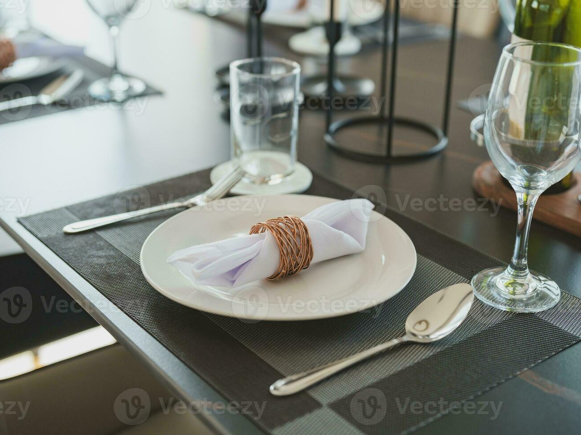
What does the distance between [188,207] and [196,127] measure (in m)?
0.32

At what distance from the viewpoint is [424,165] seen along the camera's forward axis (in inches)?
36.9

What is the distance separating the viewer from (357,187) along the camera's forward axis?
2.83ft

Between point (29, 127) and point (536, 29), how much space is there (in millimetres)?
749

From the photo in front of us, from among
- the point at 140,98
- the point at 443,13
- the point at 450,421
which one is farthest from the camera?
the point at 443,13

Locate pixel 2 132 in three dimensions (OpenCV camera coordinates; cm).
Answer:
(-44, -13, 101)

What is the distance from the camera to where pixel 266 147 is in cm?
85

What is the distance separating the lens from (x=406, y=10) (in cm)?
272

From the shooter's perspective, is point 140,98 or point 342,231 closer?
point 342,231

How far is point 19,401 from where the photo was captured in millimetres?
701

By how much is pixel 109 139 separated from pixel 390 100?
430mm

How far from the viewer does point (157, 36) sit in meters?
1.56

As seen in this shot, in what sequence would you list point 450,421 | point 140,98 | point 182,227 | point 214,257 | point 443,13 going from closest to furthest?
1. point 450,421
2. point 214,257
3. point 182,227
4. point 140,98
5. point 443,13

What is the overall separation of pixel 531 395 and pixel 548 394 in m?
0.01

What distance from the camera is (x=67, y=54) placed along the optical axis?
4.17 ft

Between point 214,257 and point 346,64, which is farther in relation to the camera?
point 346,64

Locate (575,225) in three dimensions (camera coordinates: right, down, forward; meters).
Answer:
(0.31, 0.01, 0.73)

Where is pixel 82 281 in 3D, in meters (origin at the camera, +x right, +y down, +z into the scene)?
(-0.20, 0.06, 0.62)

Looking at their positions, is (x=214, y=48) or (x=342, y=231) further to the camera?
(x=214, y=48)

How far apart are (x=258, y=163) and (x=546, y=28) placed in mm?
373

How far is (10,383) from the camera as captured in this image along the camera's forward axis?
0.73m

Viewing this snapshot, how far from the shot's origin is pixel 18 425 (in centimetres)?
68

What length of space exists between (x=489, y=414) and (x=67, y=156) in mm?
698
